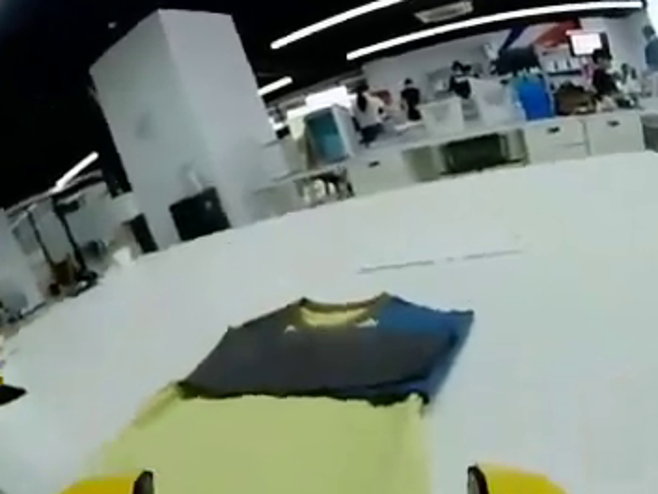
point (427, 215) vs point (205, 23) closest:
point (427, 215)
point (528, 288) depth estimate:
0.43m
point (116, 84) camera depth:
3.03m
point (112, 23) distance from viewpoint:
2.63m
